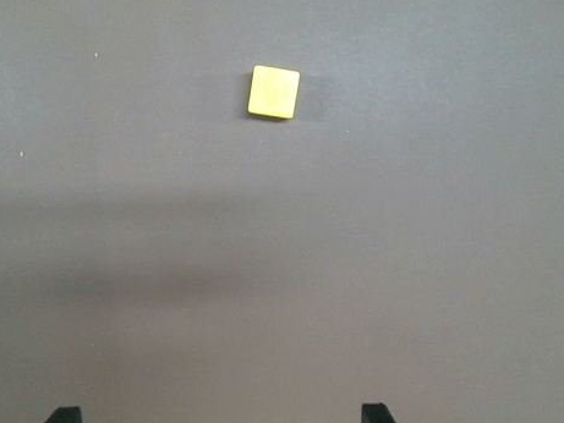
Prompt: Locate the block and estimate the distance from the camera (cm). Don't guess: give "NOT_FOUND" if it isn't shown.
Response: (x=274, y=92), 53 cm

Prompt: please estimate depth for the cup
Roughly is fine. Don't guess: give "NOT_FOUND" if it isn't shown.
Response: NOT_FOUND

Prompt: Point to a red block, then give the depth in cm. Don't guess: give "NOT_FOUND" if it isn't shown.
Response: NOT_FOUND

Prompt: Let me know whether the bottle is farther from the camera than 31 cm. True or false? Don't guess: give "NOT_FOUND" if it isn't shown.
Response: NOT_FOUND

